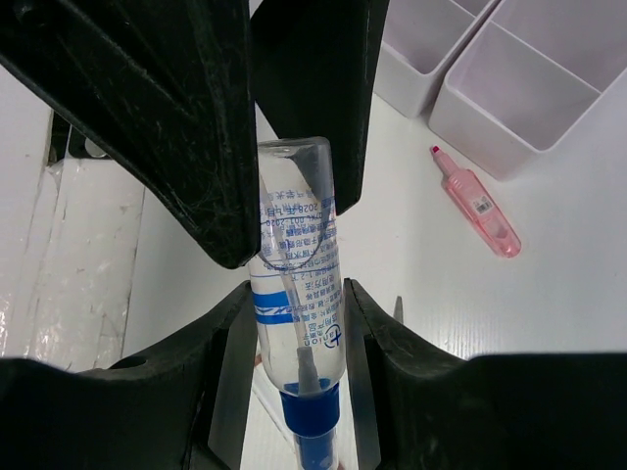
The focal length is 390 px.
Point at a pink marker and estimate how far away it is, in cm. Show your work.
Pixel: (462, 185)
Endpoints: (433, 147), (516, 255)
Size in pixels = √((516 - 433)² + (255 - 147)²) = 136 px
Real size ≈ 11.7 cm
Distance from the camera = focal length · real size / size in pixels = 390 · 11.7 / 136 = 33.6 cm
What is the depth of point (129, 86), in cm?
8.6
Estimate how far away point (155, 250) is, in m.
0.355
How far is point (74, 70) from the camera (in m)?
0.089
